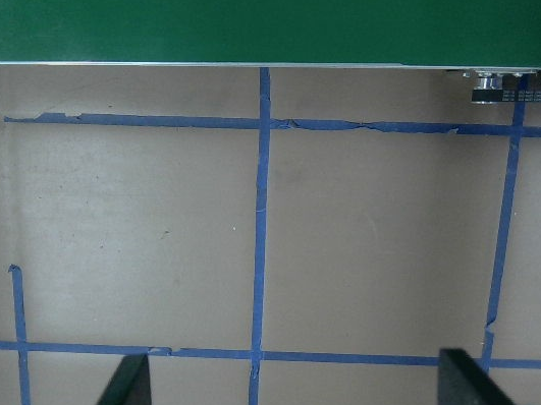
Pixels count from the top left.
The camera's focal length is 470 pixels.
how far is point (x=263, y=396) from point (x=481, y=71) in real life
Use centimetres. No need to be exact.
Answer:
38
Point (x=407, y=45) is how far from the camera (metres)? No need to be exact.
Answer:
0.37
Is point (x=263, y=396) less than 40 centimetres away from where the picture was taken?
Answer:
no
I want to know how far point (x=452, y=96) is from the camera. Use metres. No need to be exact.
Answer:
0.45
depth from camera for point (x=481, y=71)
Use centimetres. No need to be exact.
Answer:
38
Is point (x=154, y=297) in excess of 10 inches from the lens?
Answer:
yes
